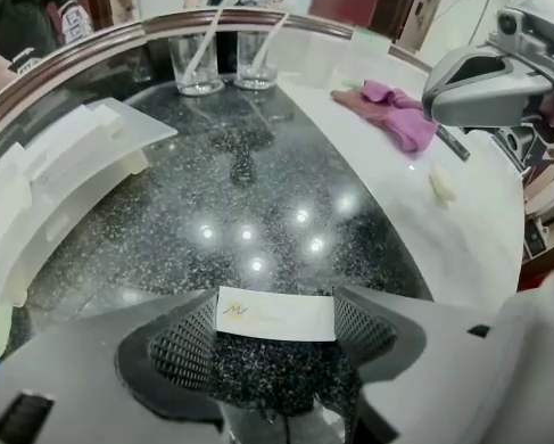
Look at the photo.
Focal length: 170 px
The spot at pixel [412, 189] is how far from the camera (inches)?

7.2

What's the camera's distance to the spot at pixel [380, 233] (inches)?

5.8

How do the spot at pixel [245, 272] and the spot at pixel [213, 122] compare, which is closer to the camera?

spot at pixel [245, 272]

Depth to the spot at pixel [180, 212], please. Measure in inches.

5.2

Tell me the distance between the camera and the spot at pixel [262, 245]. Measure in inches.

5.1

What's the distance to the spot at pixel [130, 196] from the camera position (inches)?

5.2

